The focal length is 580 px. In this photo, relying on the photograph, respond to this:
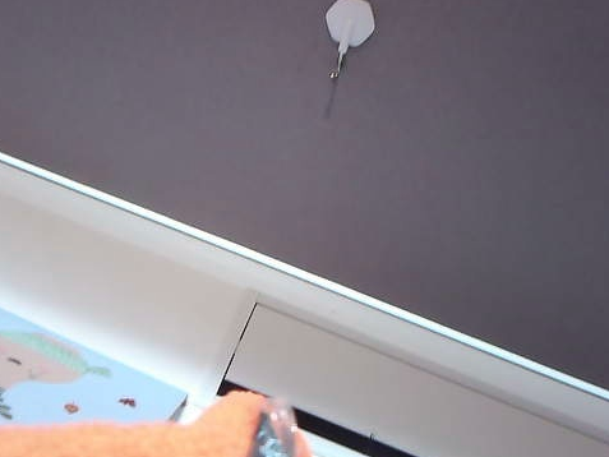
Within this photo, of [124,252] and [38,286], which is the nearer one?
[38,286]

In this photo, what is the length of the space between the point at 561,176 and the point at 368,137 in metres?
0.134

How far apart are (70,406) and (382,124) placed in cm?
26.5

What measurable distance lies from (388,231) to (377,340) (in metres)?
0.109

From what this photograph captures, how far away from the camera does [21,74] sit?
45.5 cm

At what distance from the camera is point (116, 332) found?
0.454 metres

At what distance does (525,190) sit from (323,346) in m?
0.207

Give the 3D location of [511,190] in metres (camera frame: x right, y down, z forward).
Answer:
(0.147, -0.027, 0.412)

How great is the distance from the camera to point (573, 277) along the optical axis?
0.448m

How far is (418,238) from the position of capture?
1.512 ft

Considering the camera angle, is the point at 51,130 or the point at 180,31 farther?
the point at 51,130

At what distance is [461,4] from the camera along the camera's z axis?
34.0cm

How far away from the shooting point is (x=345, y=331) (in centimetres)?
51.4

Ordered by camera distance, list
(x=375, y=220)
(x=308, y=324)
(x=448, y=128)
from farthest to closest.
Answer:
(x=308, y=324)
(x=375, y=220)
(x=448, y=128)

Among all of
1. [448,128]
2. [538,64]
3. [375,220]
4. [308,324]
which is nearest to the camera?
[538,64]

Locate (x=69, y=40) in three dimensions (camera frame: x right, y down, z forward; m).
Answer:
(-0.173, -0.139, 0.424)

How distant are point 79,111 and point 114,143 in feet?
0.118

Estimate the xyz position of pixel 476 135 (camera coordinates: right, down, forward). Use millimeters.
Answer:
(117, -63, 391)

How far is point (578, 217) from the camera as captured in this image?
412mm

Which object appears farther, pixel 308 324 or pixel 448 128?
pixel 308 324

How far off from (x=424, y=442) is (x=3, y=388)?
301mm

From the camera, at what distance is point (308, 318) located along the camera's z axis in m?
0.512

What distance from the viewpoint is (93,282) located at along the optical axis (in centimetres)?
48.0
